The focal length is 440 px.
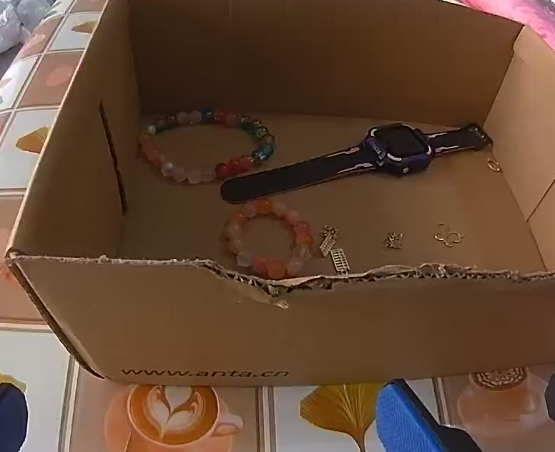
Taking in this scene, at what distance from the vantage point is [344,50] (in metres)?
0.302

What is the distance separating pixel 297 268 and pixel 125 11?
196mm

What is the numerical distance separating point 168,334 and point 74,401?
8.5cm

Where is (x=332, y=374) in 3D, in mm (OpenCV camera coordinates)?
(27, 68, 196)

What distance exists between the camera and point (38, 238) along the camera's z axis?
12.5 cm

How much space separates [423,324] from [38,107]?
33.3 cm

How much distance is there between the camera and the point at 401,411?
0.099m

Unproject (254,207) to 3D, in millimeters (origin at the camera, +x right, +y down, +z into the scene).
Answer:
(-14, -11, 268)

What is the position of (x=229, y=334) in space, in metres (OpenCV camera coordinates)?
(-0.017, 0.038, 0.150)

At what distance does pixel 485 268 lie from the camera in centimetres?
27.0

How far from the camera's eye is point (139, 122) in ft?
1.009

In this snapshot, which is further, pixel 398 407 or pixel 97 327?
pixel 97 327

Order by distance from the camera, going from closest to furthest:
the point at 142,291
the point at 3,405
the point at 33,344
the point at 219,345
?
the point at 3,405
the point at 142,291
the point at 219,345
the point at 33,344

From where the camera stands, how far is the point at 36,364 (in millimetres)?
194

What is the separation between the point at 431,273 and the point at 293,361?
0.256ft

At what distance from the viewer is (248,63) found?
30.2 cm

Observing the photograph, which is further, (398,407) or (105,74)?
(105,74)

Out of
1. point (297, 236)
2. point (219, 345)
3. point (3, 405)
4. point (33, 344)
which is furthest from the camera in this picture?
point (297, 236)

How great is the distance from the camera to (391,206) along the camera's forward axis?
291 millimetres

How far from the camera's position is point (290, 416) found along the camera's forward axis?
199 millimetres

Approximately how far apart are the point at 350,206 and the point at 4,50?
59.39 inches

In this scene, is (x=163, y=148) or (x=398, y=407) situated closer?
(x=398, y=407)

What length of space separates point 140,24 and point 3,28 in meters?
1.356
